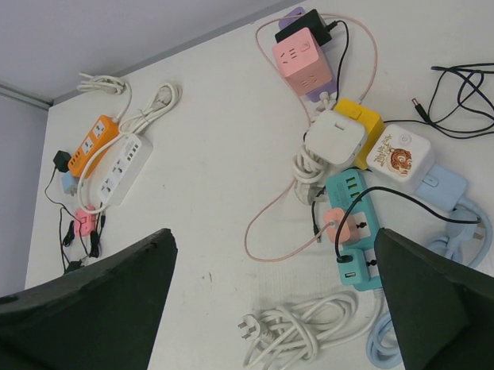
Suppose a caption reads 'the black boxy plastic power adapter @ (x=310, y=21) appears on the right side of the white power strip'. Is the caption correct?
yes
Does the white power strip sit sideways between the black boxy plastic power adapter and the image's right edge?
no
